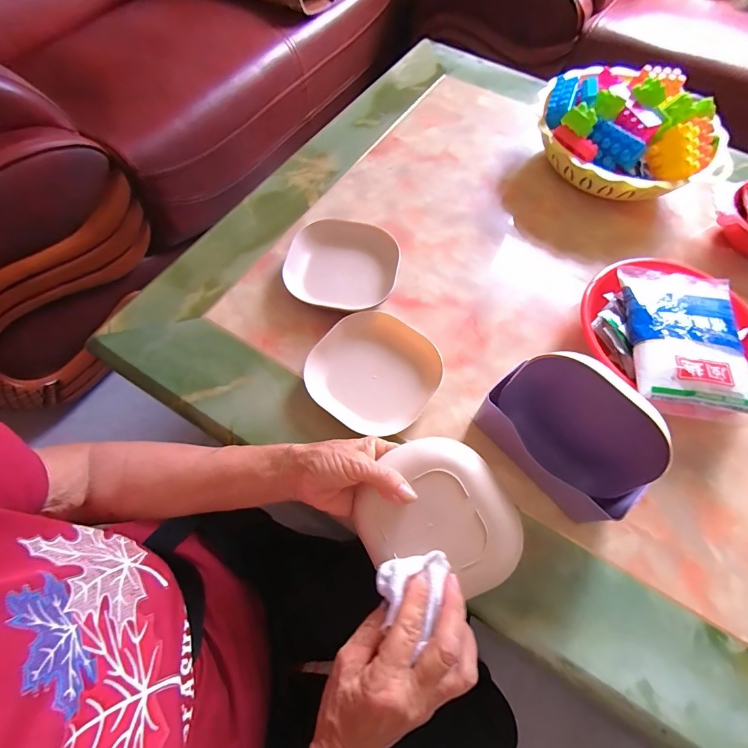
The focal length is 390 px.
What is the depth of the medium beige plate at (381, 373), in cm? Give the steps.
Endpoints: (320, 339), (423, 411)
Physical span ≈ 13.4 cm
Span in the image = sqrt((423 - 320)^2 + (411 - 339)^2) = 126 px
Distance from the camera = focal length * physical span / span in the image = 390 * 13.4 / 126 = 41.5 cm
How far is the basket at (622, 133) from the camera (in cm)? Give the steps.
Endpoints: (540, 133), (728, 133)
Physical span ≈ 25.7 cm
Span in the image = 728 - 540 = 188 px
Distance from the camera = focal length * physical span / span in the image = 390 * 25.7 / 188 = 53.3 cm
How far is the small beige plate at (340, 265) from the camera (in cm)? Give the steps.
Endpoints: (282, 266), (399, 265)
Physical span ≈ 14.1 cm
Span in the image = sqrt((399 - 282)^2 + (266 - 265)^2) = 117 px
Distance from the camera = focal length * physical span / span in the image = 390 * 14.1 / 117 = 47.0 cm
